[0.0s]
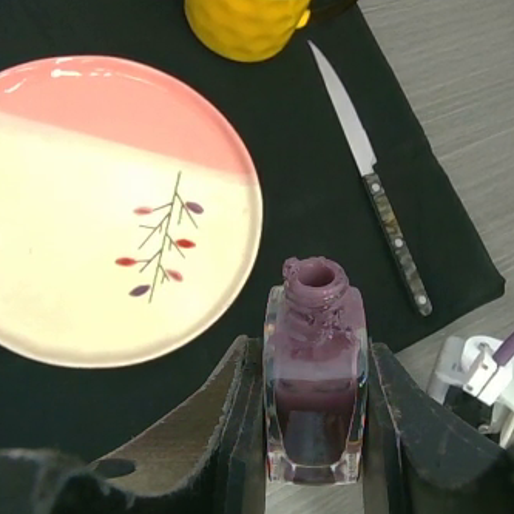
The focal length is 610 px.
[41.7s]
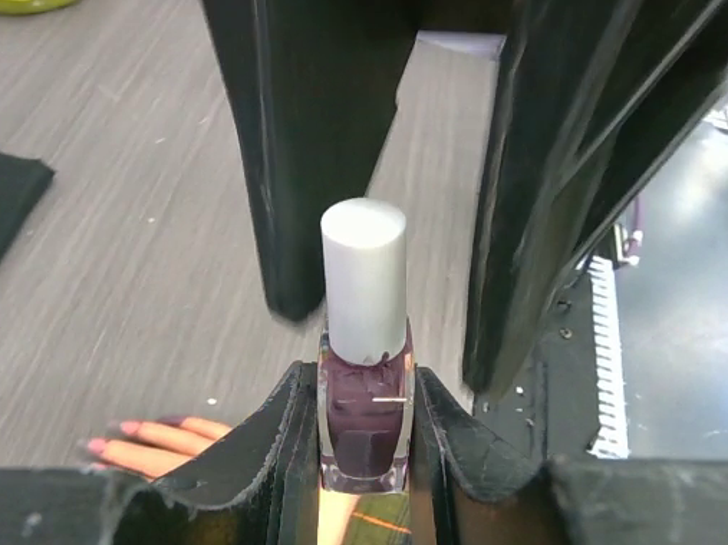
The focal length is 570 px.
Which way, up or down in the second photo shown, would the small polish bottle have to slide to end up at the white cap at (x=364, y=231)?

Up.

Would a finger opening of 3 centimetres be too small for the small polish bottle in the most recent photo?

No.

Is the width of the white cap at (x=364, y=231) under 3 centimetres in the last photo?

Yes.

